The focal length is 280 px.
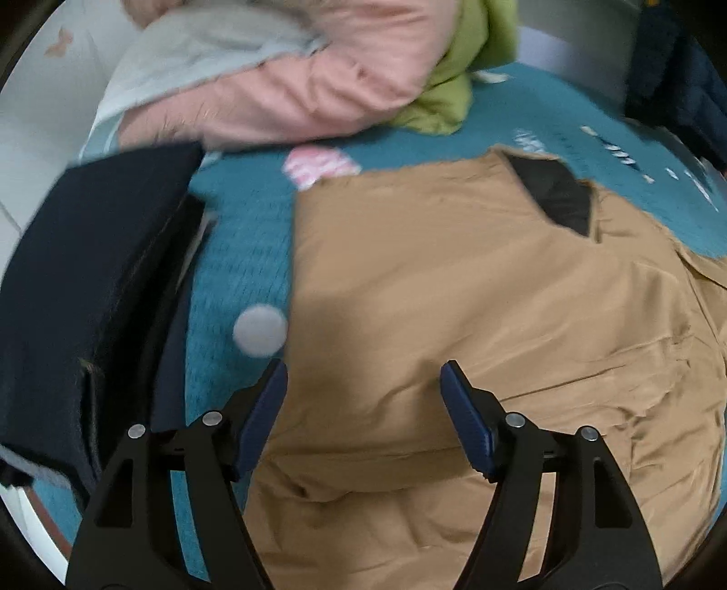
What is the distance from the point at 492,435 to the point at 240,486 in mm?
150

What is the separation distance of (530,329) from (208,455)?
0.178m

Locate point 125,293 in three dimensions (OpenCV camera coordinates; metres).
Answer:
(-0.124, 0.000, 0.106)

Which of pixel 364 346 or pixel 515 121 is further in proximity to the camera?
pixel 515 121

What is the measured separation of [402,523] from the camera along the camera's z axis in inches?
3.92

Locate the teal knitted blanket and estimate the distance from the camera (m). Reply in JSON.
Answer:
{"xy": [236, 254], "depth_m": 0.211}

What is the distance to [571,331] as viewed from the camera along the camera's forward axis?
15.0 centimetres

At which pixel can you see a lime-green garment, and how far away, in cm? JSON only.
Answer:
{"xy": [459, 72], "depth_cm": 26.2}

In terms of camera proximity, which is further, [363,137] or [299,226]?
[363,137]

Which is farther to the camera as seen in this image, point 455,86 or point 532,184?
point 455,86

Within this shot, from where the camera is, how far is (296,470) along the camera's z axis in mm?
113

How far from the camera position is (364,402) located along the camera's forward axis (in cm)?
13.1

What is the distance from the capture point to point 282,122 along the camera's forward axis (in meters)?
0.233

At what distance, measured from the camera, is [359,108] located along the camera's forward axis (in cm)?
21.5

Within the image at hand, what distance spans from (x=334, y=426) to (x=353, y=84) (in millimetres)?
262

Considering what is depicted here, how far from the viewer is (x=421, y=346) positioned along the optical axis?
0.497 feet

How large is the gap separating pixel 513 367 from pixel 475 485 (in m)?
0.071

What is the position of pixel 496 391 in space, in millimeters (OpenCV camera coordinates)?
(74, 54, 135)

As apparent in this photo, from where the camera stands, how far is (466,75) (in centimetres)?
29.3
